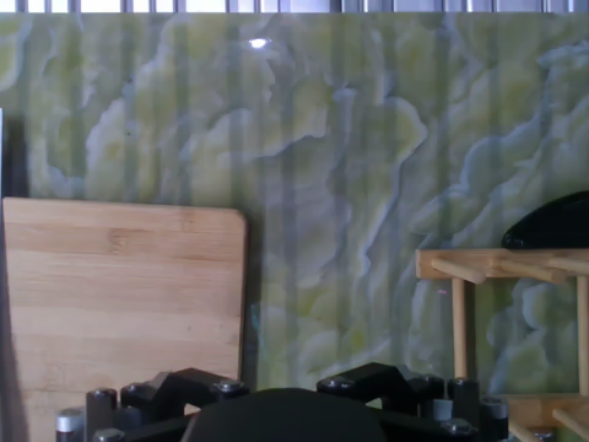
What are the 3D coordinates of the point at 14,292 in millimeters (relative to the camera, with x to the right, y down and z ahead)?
(-203, 52, 404)

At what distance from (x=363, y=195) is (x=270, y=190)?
0.236ft

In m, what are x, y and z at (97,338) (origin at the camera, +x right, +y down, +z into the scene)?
(-0.143, 0.085, 0.405)

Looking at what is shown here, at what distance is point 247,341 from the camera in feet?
1.395

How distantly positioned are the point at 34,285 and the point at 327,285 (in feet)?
0.703

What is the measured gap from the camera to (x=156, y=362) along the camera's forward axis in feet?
1.335

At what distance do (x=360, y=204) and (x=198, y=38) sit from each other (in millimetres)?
177

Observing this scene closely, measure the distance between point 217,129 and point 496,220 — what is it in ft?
0.738

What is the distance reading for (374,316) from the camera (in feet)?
1.402

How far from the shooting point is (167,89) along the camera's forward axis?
42.3 cm

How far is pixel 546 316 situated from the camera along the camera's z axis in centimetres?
42.9

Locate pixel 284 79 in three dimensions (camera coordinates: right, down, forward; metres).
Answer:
(-0.008, -0.109, 0.424)

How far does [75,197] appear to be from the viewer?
42.2 cm

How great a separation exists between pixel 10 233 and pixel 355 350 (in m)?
0.269

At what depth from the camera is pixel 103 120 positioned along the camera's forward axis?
422mm

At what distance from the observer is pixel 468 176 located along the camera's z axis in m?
0.427

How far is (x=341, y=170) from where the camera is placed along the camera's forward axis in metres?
0.426

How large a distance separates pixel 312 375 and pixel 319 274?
0.253 feet
